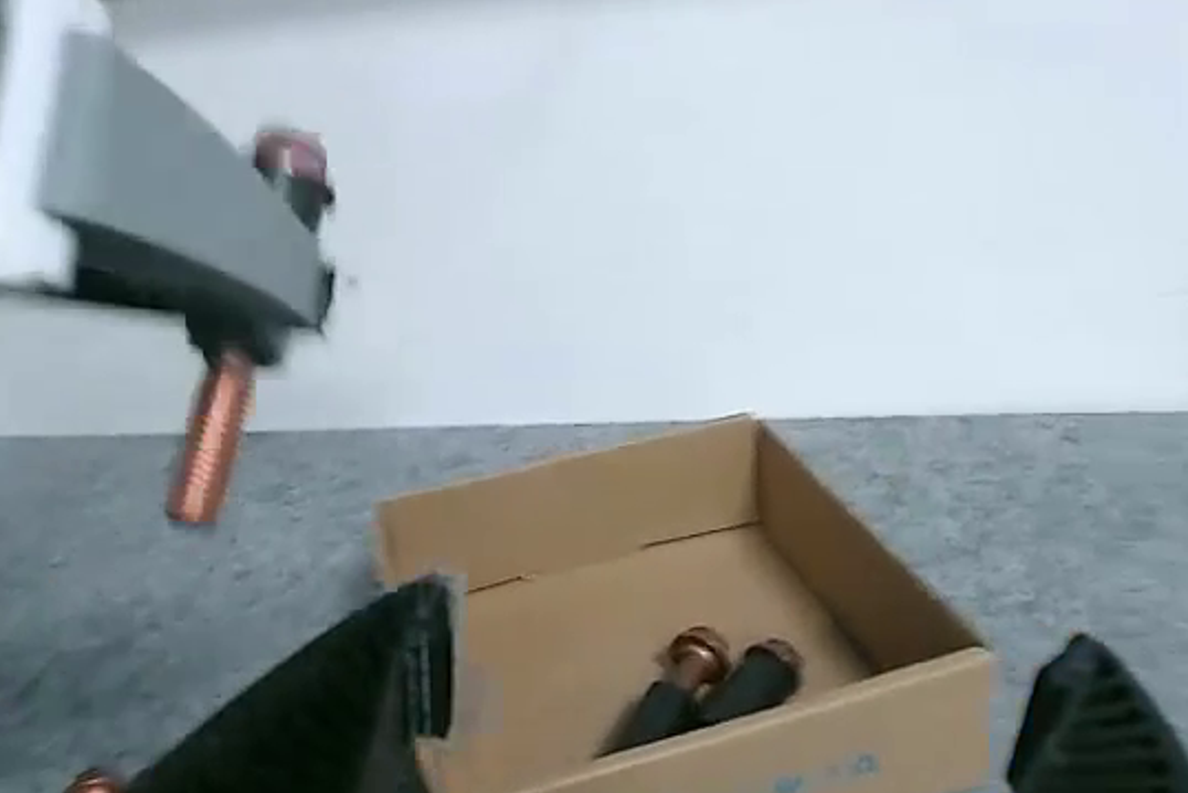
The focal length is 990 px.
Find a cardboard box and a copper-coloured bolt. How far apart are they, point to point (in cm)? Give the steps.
Cardboard box: pixel (588, 557), depth ~ 39.5 cm
Copper-coloured bolt: pixel (696, 657), depth ~ 32.5 cm
Gap across the image ~ 3.8 cm
Depth gap = 39.5 - 32.5 = 7.0 cm
Total distance = sqrt(gap across the image**2 + depth gap**2) = sqrt(3.8**2 + 7.0**2) = 8.0 cm
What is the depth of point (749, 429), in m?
0.387
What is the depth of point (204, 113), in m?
0.464
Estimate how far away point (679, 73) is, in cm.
41.8
